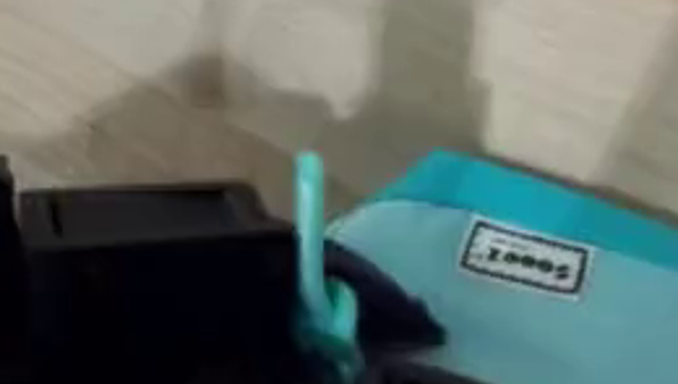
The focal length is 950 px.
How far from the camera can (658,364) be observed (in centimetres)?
23.7

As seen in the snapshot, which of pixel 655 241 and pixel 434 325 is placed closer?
pixel 434 325

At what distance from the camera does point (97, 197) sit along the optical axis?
0.204 metres

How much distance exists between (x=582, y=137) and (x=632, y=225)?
3.2cm

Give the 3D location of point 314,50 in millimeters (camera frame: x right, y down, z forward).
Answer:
(-8, -44, 305)

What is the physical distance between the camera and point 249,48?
31.0cm

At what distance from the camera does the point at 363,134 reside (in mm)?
306

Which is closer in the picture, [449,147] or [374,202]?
[374,202]

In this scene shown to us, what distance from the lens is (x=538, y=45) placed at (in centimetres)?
28.7

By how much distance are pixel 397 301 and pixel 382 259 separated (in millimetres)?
24

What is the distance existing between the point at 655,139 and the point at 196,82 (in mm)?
145

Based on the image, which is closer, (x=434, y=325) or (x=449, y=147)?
(x=434, y=325)

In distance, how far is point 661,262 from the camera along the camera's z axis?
266 mm

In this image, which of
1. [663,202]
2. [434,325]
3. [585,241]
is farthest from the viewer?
[663,202]

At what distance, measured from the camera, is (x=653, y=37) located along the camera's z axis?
0.915 feet

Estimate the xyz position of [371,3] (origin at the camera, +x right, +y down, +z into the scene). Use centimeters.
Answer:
(1.0, -5.7, 29.7)

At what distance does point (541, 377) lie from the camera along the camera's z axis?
23.1 centimetres

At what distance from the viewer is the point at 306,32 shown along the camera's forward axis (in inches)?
11.99

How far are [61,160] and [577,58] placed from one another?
17.7cm

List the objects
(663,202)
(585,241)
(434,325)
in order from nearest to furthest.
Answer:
(434,325) → (585,241) → (663,202)

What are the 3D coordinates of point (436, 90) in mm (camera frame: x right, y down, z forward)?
(30, -31, 298)

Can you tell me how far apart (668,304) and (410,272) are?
0.227 ft

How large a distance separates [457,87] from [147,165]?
10.9 centimetres
